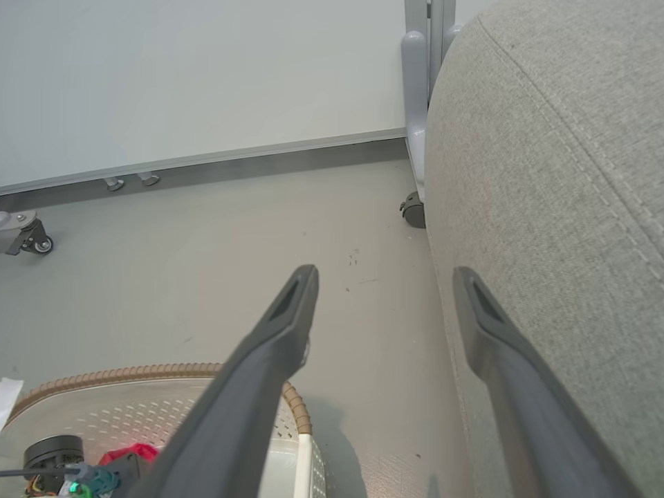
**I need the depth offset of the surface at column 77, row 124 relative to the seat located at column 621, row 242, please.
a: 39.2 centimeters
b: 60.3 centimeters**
b

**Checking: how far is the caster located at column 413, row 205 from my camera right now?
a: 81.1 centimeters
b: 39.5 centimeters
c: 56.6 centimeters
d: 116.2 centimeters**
c

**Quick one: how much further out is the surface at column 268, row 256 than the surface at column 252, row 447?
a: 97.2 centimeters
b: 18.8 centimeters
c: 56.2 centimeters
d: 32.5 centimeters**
c

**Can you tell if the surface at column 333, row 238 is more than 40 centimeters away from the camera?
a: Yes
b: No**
a

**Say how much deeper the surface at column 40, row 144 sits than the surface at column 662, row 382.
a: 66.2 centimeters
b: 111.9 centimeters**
a

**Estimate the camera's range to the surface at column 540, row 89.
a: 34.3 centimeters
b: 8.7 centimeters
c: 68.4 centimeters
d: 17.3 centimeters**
d

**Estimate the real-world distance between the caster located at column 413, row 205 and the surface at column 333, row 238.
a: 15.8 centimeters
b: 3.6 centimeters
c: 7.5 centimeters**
a

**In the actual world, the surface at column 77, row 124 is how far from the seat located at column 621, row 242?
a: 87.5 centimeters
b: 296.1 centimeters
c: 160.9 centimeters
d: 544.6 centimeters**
a

